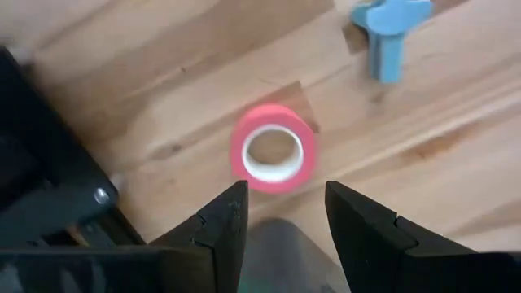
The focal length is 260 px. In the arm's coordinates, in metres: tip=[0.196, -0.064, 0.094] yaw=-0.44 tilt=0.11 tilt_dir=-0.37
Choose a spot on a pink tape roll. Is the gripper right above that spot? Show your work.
Pink tape roll: pixel (273, 148)
Spot straight below the gripper: (260, 129)
Offset right in the image ≈ 0.010 m
Offset up in the image ≈ -0.016 m
Image right, in the arm's axes = (cos(yaw), sin(yaw)) = (cos(-0.44), sin(-0.44)) = (0.905, -0.426)
Image up, in the arm's axes = (-sin(yaw), cos(yaw)) = (0.426, 0.905)
Move = offset right · image right + offset up · image up = 0.010 · (0.905, -0.426) + (-0.016) · (0.426, 0.905) = (0.002, -0.019) m
Target = tip + move = (0.196, -0.064) + (0.002, -0.019) = (0.198, -0.083) m
Distance to move = √(0.002² + (-0.019)²) = 0.019 m
Lined up (within 0.02 m)? 0.019 < 0.02, so yes
